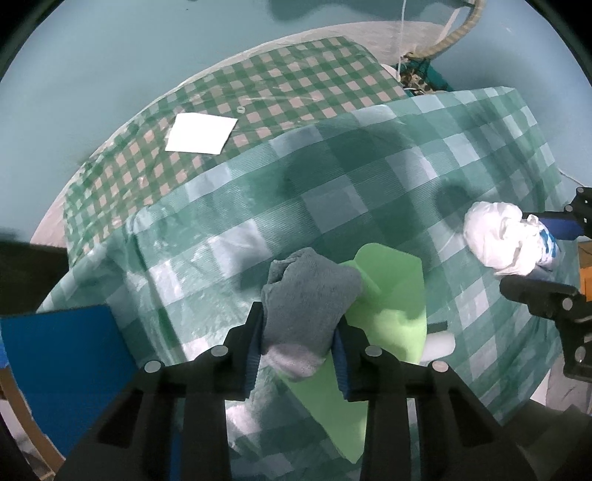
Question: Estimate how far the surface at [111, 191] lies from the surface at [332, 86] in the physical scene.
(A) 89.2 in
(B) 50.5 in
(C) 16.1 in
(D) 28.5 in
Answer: (D) 28.5 in

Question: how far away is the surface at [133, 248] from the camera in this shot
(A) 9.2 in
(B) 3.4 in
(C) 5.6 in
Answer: (C) 5.6 in

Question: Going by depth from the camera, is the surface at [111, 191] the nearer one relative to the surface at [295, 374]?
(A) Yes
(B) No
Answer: (B) No

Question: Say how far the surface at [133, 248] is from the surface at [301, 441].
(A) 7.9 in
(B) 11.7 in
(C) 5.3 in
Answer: (A) 7.9 in

